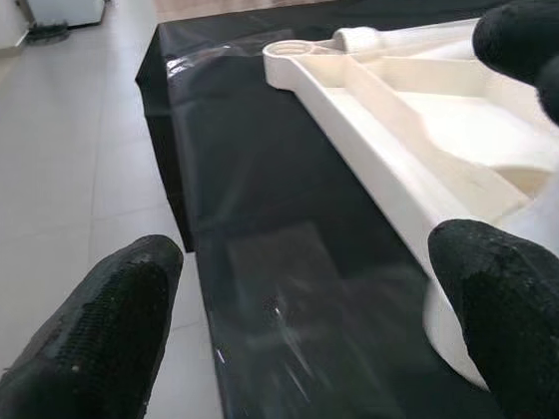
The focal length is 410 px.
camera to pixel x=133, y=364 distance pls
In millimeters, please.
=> Maybe 72 mm.
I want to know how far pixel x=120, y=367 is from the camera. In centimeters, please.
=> Close to 6.7 cm.
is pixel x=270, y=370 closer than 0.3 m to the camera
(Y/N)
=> Y
